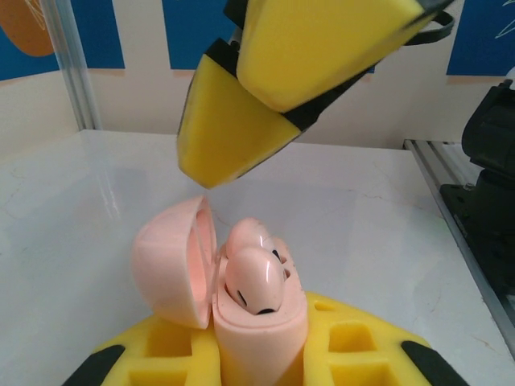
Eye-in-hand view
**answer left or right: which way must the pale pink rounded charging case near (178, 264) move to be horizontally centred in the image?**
Right.

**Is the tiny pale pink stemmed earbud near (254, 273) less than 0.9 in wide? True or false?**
True.

